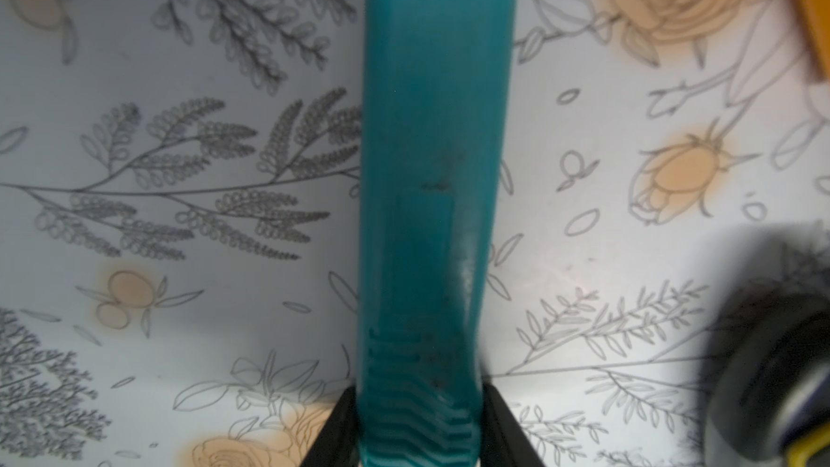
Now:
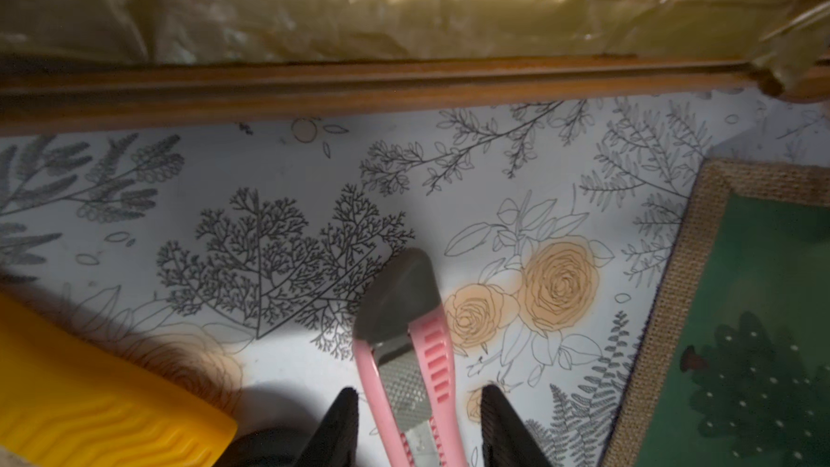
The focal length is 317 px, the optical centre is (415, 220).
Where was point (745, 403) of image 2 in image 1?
out of view
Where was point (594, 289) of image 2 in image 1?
out of view
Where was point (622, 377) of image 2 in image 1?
out of view
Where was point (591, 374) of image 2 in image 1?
out of view
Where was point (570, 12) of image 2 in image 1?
out of view
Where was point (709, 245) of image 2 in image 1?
out of view
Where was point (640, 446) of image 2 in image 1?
out of view
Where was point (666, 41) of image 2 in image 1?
out of view
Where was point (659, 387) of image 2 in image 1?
out of view
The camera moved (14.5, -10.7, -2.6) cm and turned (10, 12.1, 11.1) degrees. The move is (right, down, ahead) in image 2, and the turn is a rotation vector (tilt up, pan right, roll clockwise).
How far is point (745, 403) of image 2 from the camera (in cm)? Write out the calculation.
In image 1: out of view, so can't triangulate
Estimated depth ≈ 13.4 cm
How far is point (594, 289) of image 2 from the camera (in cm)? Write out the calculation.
In image 1: out of view, so can't triangulate
Estimated depth ≈ 14.2 cm
